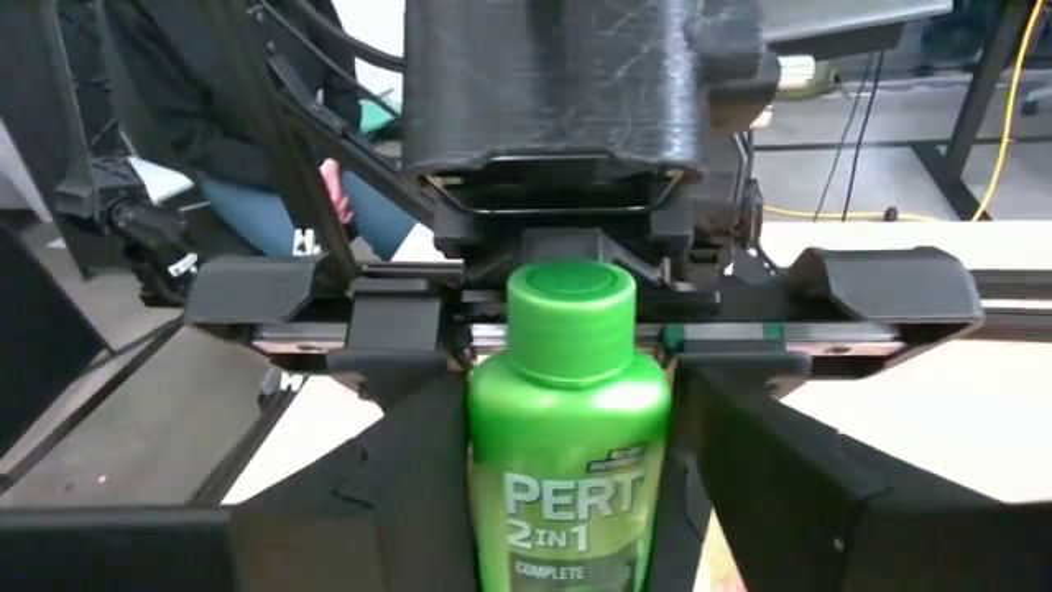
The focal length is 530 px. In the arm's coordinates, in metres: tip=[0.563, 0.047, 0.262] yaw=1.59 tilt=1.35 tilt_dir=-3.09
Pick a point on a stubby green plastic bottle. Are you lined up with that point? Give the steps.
Stubby green plastic bottle: at (569, 444)
Spot straight below the gripper: (587, 386)
Gap right in the picture ≈ -0.003 m
Gap up in the picture ≈ -0.024 m
Picture right, in the arm's axes = (cos(yaw), sin(yaw)) = (cos(1.59), sin(1.59)) = (-0.019, 1.000)
Picture up, in the arm's axes = (-sin(yaw), cos(yaw)) = (-1.000, -0.019)
Move = gap right × picture right + gap up × picture up = -0.003 × (-0.019, 1.000) + (-0.024) × (-1.000, -0.019) = (0.024, -0.003) m
Target = tip + move = (0.563, 0.047) + (0.024, -0.003) = (0.587, 0.044) m
Length of the move = √(0.024² + (-0.003)²) = 0.024 m
Lined up (within 0.02 m)? 0.024 ≥ 0.02, so no
